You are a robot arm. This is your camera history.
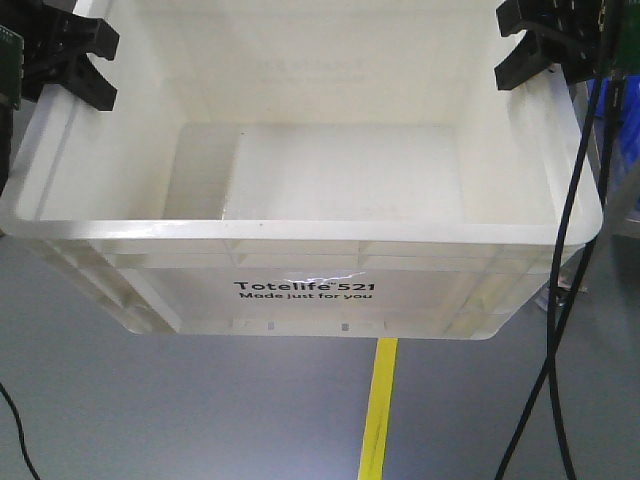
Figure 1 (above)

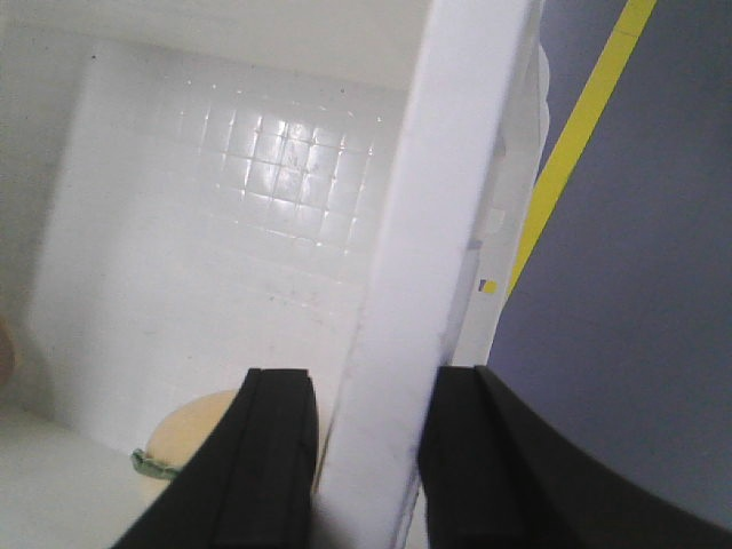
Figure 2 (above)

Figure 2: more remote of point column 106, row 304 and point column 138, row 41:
point column 106, row 304
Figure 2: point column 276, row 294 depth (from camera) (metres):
0.432
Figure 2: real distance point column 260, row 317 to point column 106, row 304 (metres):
0.201
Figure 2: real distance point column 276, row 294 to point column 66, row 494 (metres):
0.189
